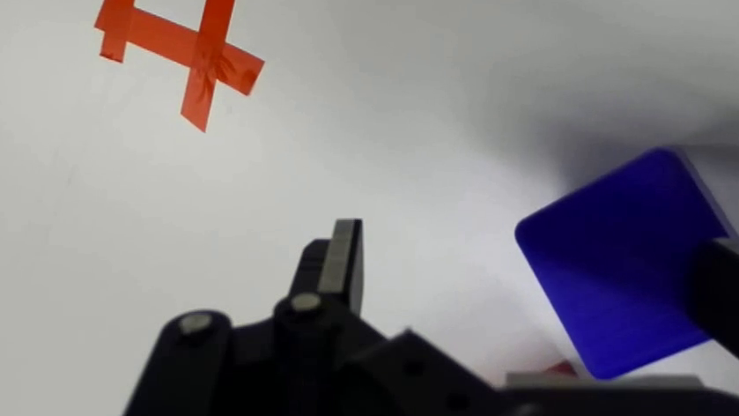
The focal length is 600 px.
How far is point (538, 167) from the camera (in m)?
0.221
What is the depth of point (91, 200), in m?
0.338
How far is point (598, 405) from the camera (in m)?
0.084
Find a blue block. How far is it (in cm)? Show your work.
Position in the image: (609, 243)
Opposite edges: (556, 311), (724, 219)
Apparent span = sqrt((724 - 556)**2 + (311 - 219)**2) = 192 px
Actual span ~ 5.0 cm
Depth = focal length * actual span / apparent span = 600 * 5.0 / 192 = 15.6 cm
